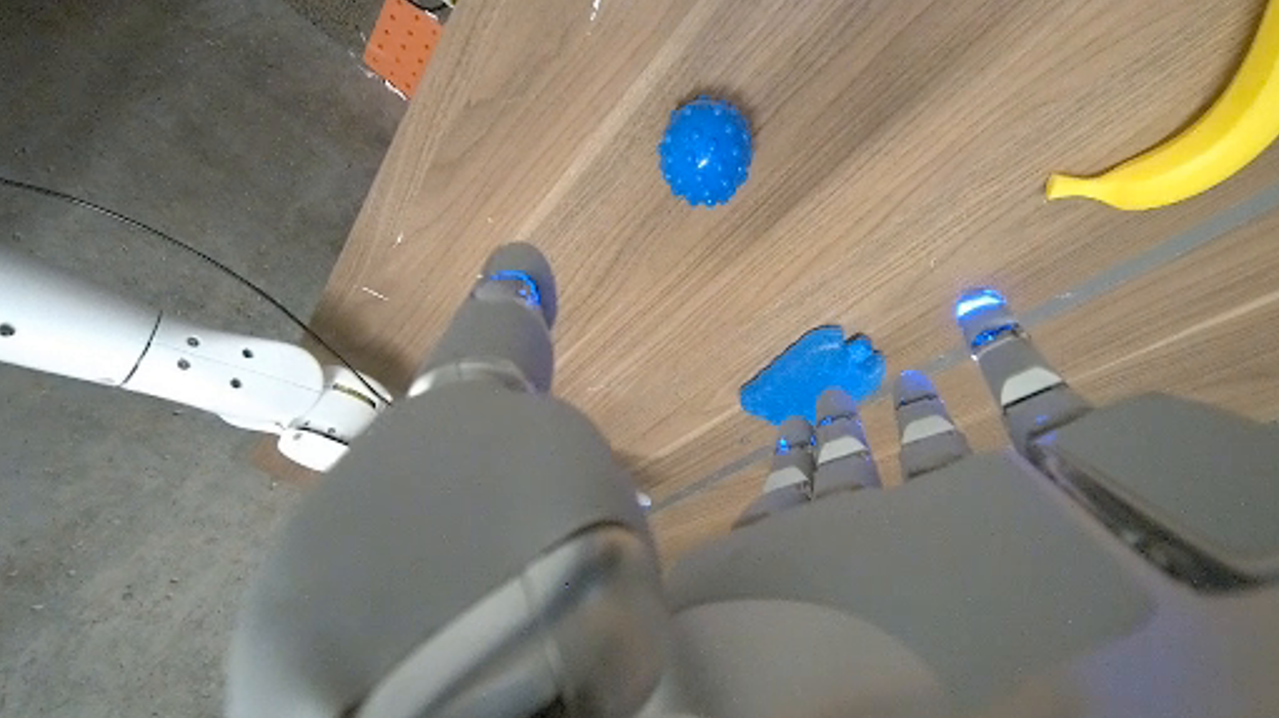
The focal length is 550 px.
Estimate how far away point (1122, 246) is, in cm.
41.4
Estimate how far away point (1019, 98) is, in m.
0.35
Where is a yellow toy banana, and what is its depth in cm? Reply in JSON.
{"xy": [1205, 153], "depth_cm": 33.0}
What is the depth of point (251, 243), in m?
1.02
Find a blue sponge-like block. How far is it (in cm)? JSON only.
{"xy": [832, 361], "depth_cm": 50.9}
